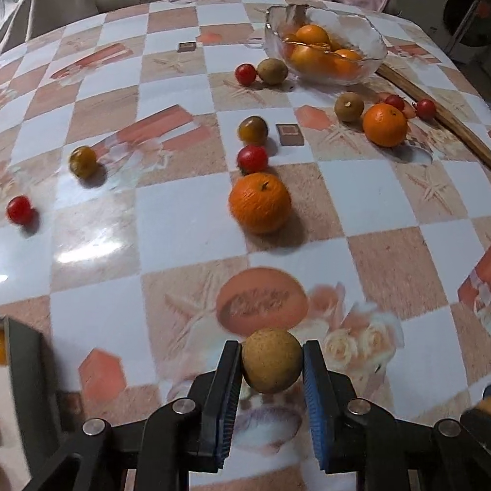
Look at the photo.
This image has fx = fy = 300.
the round brown fruit at pixel <348, 106> z distance from camera: 8 inches.
the rough tan round fruit at pixel <270, 351> breadth: 1 inch.
the rough tan round fruit at pixel <270, 351> distance from viewpoint: 4 inches.
